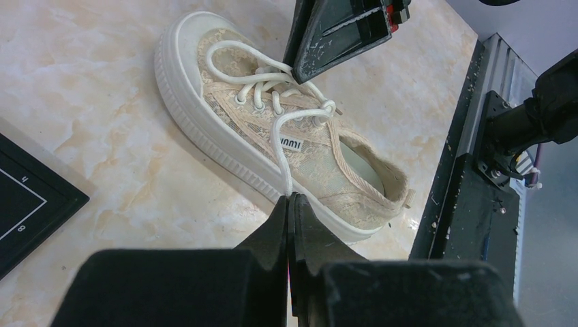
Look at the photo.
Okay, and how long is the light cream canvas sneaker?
~8.8 inches
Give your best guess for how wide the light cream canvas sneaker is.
~3.8 inches
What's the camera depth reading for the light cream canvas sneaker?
~8.9 inches
